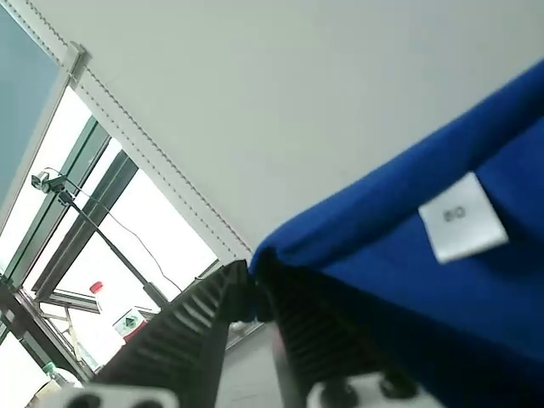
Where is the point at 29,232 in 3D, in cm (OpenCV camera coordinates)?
(-102.5, 11.8, 163.9)

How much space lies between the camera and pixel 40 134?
1.083 m

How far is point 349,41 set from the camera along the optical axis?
1.631 feet

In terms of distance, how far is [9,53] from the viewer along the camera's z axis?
1.168 m

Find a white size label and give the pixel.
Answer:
(463, 228)

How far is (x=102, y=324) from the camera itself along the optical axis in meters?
1.729

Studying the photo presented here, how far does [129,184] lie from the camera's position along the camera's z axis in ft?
4.609

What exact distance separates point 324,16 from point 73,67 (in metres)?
0.474

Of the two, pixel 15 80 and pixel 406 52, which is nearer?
pixel 406 52

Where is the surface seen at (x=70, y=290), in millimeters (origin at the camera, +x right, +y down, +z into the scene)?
(-916, 392, 1765)

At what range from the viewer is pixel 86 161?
138.5 cm

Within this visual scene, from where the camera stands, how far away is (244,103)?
1.918 ft

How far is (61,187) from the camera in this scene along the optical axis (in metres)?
1.413

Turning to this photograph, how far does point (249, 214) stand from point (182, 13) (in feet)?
1.072

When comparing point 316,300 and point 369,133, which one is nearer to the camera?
point 316,300

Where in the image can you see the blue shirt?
[425,281]

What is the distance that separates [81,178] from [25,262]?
63.0 centimetres

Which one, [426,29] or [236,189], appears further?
[236,189]

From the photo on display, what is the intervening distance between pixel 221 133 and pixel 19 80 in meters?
0.937
